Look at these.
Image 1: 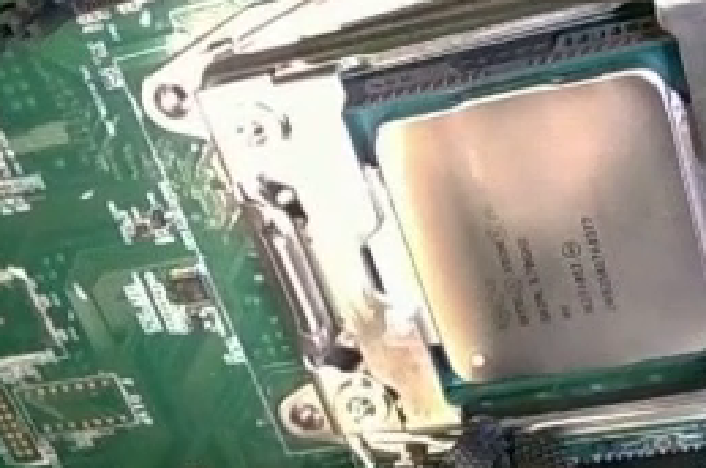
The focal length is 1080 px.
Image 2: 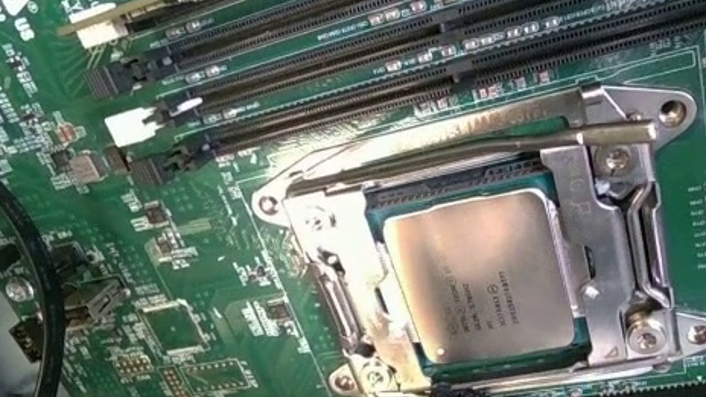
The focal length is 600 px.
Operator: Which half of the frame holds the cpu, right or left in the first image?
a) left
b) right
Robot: b) right
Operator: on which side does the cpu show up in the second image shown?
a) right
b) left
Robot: a) right
